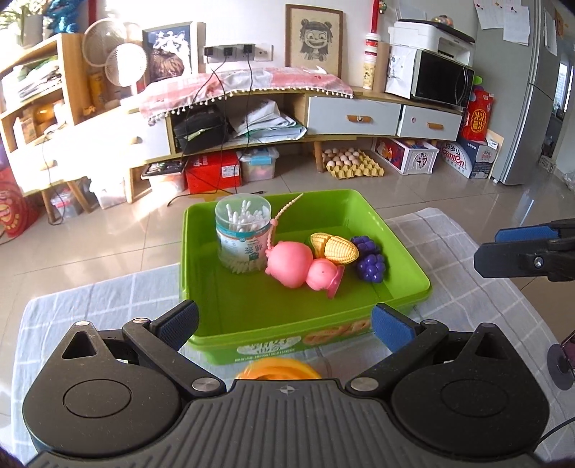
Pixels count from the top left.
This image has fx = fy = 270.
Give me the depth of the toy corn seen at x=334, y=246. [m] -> The camera is 0.317 m from the toy corn seen at x=334, y=246.
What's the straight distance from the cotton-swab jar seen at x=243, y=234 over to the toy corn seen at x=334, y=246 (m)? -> About 0.107 m.
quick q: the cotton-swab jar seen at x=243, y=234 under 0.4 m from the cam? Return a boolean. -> True
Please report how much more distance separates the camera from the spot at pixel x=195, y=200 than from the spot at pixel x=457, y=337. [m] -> Around 0.970 m deeper.
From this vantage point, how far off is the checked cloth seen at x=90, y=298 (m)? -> Looks like 0.292 m.
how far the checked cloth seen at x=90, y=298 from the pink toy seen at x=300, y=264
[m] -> I'd say 0.292 m.
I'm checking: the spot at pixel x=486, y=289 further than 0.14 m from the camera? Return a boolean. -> True
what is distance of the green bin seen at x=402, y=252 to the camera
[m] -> Its depth is about 0.303 m.
